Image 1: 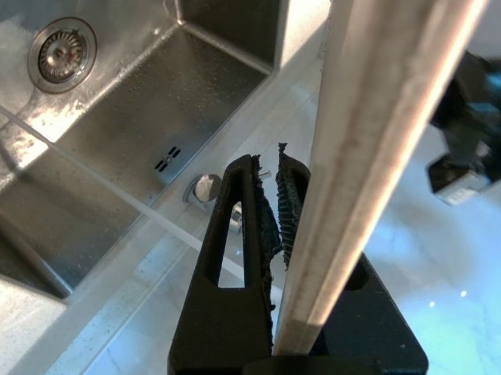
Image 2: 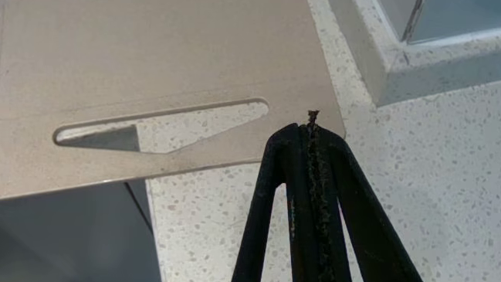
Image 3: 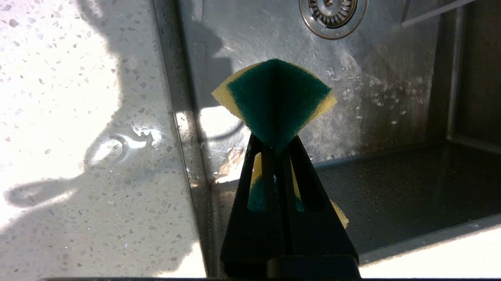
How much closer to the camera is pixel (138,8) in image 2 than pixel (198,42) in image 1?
13.4 inches.

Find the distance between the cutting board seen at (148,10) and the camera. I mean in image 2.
Approximately 14.9 inches.

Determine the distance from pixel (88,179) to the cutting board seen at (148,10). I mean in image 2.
Approximately 5.6 inches.

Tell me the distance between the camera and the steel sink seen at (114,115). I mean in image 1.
Approximately 25.0 inches.

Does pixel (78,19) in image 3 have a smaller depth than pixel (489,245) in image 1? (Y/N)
Y.

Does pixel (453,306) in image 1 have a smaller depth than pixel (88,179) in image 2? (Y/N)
N.

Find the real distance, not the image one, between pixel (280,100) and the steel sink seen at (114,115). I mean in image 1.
Approximately 13.7 inches.

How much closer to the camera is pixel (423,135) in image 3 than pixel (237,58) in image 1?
9.3 inches.

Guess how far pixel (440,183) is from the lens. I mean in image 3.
Approximately 14.2 inches.

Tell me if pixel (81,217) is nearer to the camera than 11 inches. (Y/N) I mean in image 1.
N.

